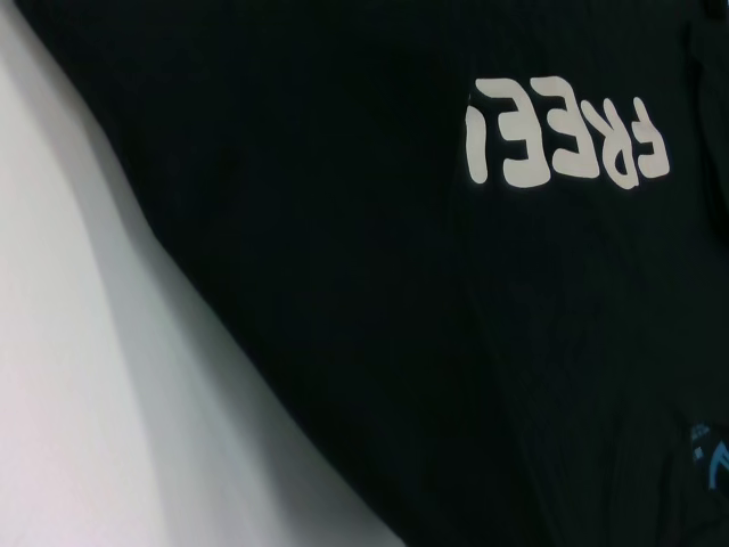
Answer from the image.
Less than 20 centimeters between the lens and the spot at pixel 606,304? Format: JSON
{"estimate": false}
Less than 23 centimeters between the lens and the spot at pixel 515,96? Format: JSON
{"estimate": false}
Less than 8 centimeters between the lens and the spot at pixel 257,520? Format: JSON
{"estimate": false}
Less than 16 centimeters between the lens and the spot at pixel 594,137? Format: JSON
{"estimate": false}
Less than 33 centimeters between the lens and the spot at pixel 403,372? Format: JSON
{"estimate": true}
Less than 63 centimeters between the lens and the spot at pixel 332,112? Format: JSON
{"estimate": true}
